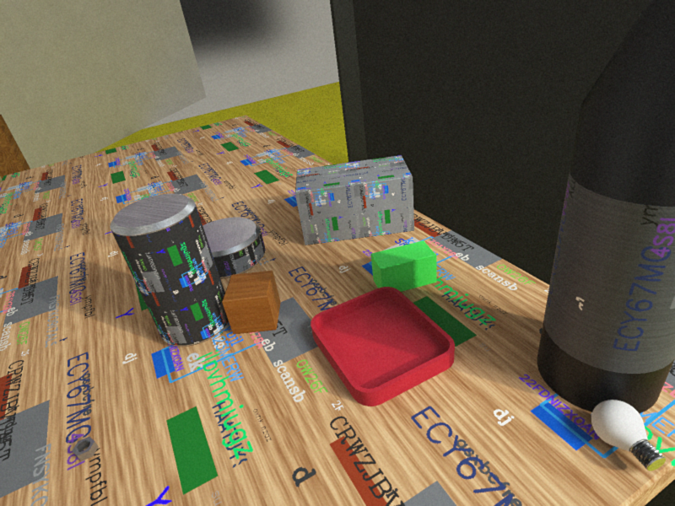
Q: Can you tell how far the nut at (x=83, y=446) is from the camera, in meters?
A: 0.303 m
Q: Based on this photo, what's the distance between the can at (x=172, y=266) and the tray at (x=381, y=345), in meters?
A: 0.178 m
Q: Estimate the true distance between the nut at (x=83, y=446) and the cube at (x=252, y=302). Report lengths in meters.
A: 0.157 m
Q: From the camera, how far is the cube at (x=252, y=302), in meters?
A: 0.366 m
